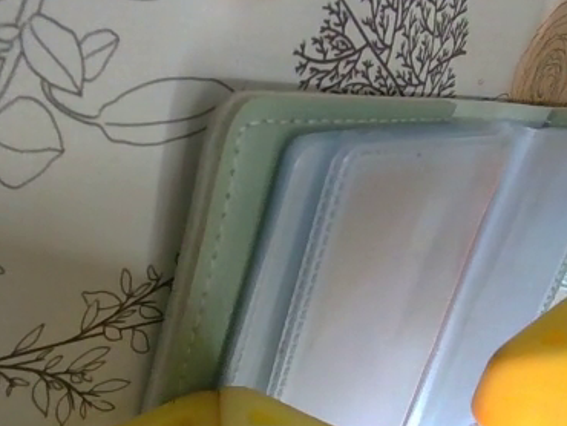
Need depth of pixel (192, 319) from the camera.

About 3.3in

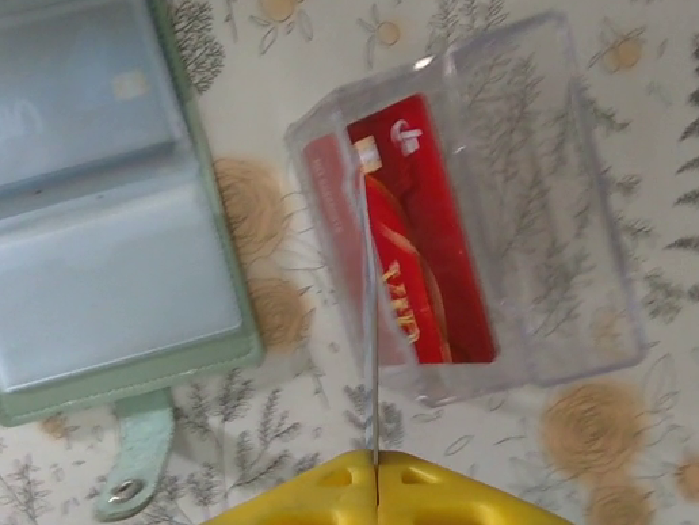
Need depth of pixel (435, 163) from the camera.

About 6.2in

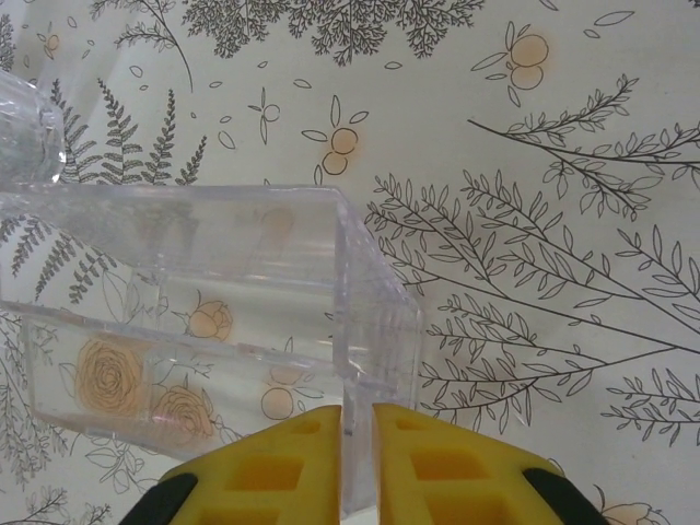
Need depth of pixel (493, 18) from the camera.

About 5.0in

